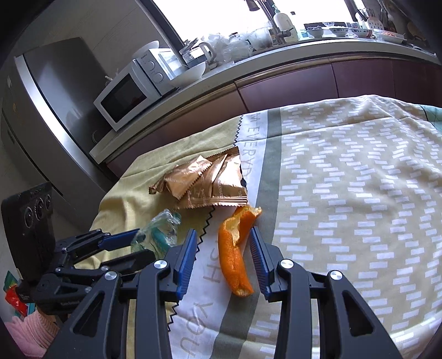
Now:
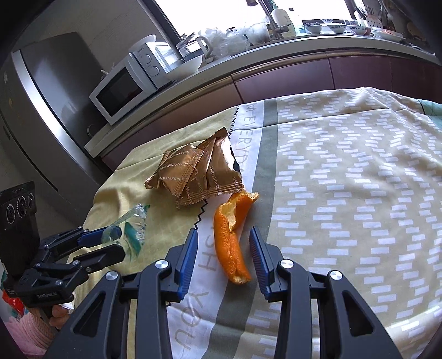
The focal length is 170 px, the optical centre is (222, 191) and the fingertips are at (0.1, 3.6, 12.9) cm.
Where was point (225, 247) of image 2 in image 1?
[229, 262]
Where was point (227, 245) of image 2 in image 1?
[231, 260]
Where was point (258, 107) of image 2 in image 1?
[262, 117]
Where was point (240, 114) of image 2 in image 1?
[244, 125]
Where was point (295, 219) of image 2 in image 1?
[297, 234]
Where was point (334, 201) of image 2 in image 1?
[336, 216]
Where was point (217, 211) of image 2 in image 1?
[221, 227]
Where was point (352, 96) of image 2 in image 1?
[356, 105]
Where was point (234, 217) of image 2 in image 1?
[238, 232]
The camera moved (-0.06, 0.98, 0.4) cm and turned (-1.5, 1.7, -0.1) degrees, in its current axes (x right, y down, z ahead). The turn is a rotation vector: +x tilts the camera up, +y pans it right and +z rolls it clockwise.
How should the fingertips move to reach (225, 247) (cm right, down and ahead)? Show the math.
Match in image 1: (229, 262)
Lens distortion: too large to triangulate
Depth by eye ≈ 11.7 cm
Right of the camera = (x - centre x) · depth / focal length = (225 - 222) · 11.7 / 170 = 0.2 cm
Down from the camera = (y - centre y) · depth / focal length = (247 - 191) · 11.7 / 170 = 3.9 cm
Offset = (right, down, depth) - fingertips = (0.2, 3.9, 11.7) - (0.1, 3.6, 12.9) = (0.1, 0.3, -1.2) cm
Between the fingers? yes
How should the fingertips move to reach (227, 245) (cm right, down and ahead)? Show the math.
Match in image 1: (231, 260)
Lens distortion: too large to triangulate
Depth by eye ≈ 11.8 cm
Right of the camera ≈ 0.4 cm
Down from the camera ≈ 3.9 cm
Offset = (right, down, depth) - fingertips = (0.4, 3.9, 11.8) - (0.1, 3.6, 12.9) = (0.3, 0.3, -1.1) cm
Between the fingers? yes
